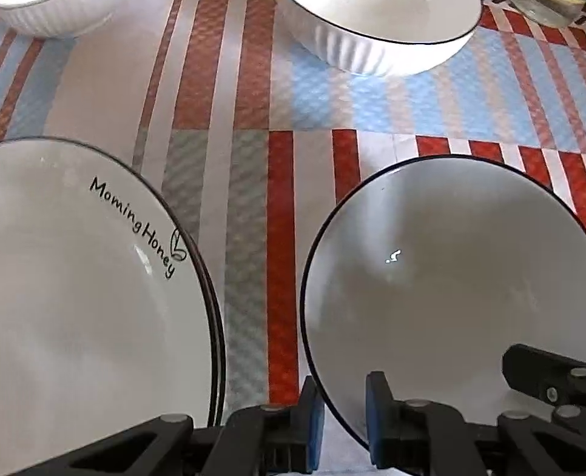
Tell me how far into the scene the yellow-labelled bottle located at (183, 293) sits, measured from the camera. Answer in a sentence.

I can't spot any yellow-labelled bottle.

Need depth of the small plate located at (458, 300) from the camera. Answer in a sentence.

In this image, the depth of the small plate located at (458, 300) is roughly 6.9 inches.

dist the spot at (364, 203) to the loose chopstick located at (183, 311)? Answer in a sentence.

I'd need a view that shows the loose chopstick, and this one doesn't.

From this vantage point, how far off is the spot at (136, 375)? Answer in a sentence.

The range from the camera to the spot at (136, 375) is 6.6 inches.

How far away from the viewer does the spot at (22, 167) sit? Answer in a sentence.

Measured from the camera, the spot at (22, 167) is 7.2 inches away.

